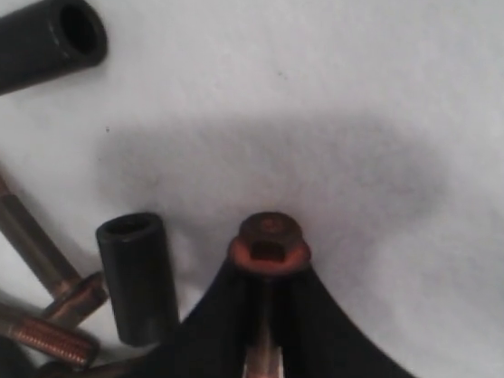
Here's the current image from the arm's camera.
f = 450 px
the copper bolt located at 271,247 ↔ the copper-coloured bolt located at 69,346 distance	0.081 m
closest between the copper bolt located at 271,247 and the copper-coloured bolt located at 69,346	The copper bolt
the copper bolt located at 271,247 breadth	0.018 m
